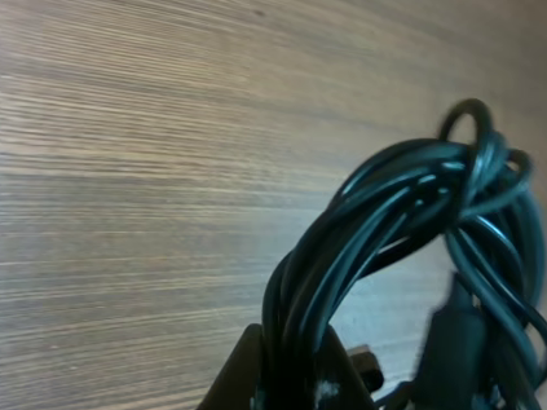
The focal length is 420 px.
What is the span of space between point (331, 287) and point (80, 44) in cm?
22.1

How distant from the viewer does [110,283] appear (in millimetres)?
236

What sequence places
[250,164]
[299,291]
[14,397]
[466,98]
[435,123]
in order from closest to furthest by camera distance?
[299,291] < [14,397] < [250,164] < [435,123] < [466,98]

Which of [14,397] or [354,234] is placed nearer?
[354,234]

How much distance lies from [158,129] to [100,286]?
0.096 meters

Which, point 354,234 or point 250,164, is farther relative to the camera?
point 250,164

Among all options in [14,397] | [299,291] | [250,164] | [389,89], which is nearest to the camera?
[299,291]

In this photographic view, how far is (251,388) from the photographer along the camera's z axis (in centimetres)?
6.7

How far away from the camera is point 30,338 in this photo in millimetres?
217

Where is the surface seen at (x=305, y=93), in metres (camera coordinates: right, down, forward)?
(0.024, -0.082, 0.308)

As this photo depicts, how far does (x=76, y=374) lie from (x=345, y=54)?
283mm

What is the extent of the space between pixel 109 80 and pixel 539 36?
19.10 inches

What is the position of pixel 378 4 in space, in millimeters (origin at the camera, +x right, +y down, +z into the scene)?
(90, -171, 350)

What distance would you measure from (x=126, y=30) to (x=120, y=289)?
0.151 m

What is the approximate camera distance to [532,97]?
454 millimetres

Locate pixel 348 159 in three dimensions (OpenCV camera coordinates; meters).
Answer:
(0.058, -0.035, 0.320)

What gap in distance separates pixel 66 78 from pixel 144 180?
0.069m

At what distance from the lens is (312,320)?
0.086m

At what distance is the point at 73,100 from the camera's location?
23.4 cm

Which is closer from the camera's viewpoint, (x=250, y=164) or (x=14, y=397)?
(x=14, y=397)

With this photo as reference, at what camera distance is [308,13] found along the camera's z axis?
0.314m

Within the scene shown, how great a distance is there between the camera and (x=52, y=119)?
8.99 inches

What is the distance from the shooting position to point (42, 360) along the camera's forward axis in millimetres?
218
